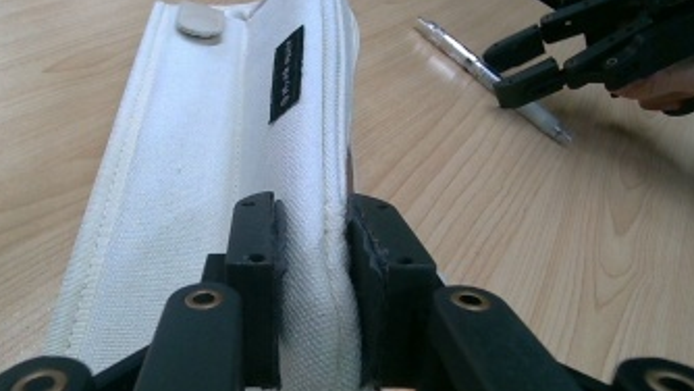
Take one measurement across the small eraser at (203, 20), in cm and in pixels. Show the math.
Physical size: about 2.5 cm
Edges: (179, 16), (224, 25)
Size in the image = sqrt((224 - 179)^2 + (25 - 16)^2) = 46 px
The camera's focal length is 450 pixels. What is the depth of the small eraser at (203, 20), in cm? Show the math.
Distance = focal length * physical size / size in the image = 450 * 2.5 / 46 = 24.5 cm
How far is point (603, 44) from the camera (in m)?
0.281
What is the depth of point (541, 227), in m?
0.263
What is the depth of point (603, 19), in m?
0.306
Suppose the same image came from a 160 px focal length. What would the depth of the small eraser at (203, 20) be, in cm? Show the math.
Distance = focal length * physical size / size in the image = 160 * 2.5 / 46 = 8.7 cm
